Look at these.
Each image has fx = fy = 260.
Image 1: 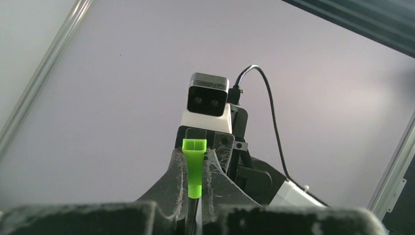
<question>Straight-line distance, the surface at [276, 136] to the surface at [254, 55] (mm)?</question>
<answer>244 millimetres</answer>
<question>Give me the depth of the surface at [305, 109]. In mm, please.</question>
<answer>752 millimetres</answer>
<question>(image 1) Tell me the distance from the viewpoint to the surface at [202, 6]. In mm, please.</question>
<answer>816 millimetres</answer>
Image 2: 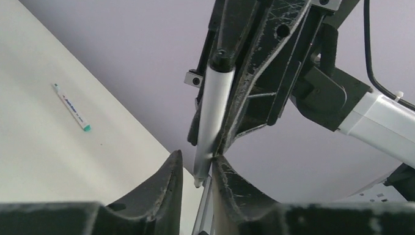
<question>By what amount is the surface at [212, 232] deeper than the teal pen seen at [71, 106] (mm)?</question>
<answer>88 millimetres</answer>
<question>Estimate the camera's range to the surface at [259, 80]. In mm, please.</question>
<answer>181 millimetres</answer>
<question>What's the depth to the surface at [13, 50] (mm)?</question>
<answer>468 millimetres</answer>
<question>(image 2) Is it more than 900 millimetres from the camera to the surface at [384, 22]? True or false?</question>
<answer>False</answer>
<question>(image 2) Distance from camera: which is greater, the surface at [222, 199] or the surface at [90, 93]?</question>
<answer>The surface at [90, 93]</answer>
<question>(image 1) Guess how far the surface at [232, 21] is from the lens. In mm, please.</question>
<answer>803 millimetres</answer>
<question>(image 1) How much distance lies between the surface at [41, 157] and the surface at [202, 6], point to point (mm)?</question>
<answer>676 millimetres</answer>
